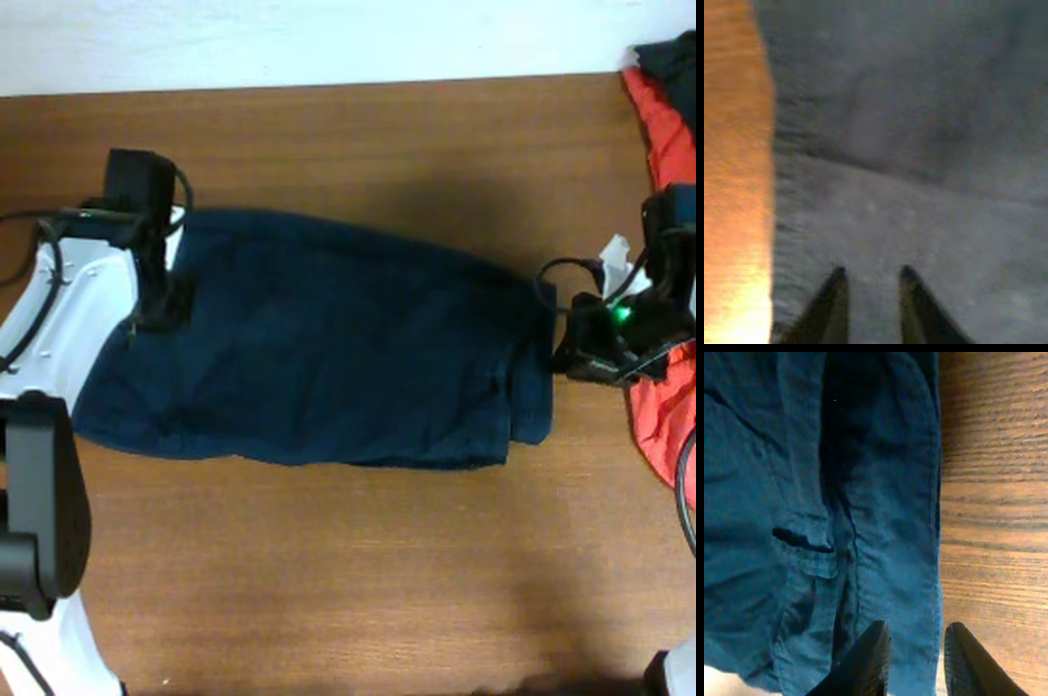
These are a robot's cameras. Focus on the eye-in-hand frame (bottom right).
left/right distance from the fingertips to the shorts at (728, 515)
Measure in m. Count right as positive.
-0.097
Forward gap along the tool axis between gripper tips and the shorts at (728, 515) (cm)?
7.3
